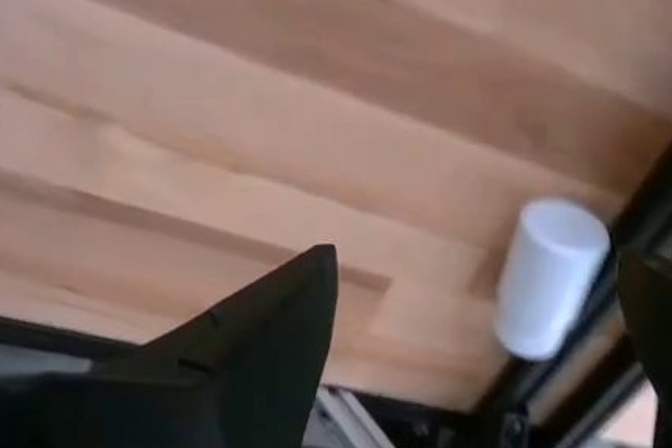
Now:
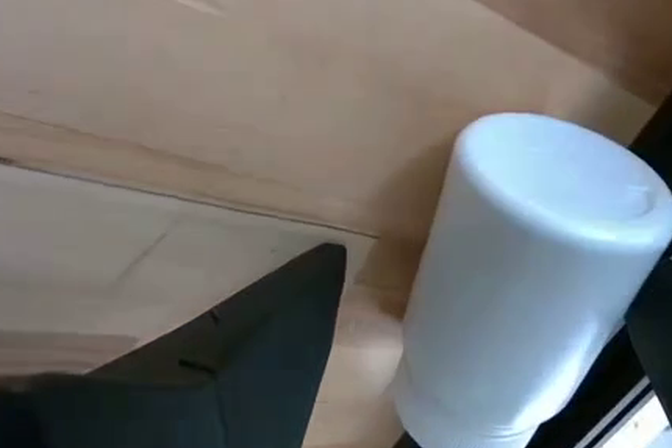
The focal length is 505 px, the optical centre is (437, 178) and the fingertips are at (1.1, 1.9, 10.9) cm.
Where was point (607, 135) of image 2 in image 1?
[592, 211]
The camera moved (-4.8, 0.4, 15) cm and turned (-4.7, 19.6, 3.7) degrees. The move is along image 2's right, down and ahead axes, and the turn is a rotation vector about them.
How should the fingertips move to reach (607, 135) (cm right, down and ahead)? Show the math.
Same point in image 1: (592, 211)
Lens distortion: small
With the camera's turn undone = (592, 211) rotated by (4.7, -19.6, -3.7) degrees = (415, 164)
Disparity in x = 415 - 607 = -192 px
Pixels from centre = 415 - 437 = -22 px
Depth = (focal length · move right - pixels from centre · move ahead) / disparity = (505 · (-4.8) - (-22) · 15) / (-192) = (-2424 - (-330)) / (-192) = -2094 / (-192) = 10.9 cm
Right of the camera = (x - centre x) · depth / focal length = (607 - 437) · 10.9 / 505 = 3.7 cm
Down from the camera = (y - centre y) · depth / focal length = (135 - 178) · 10.9 / 505 = -0.9 cm
From the fingertips = (right, down, depth) - fingertips = (3.7, -0.9, 10.9) - (1.1, 1.9, 10.9) = (2.6, -2.8, 0.0) cm
If I closed now, would that point be between the fingertips? no
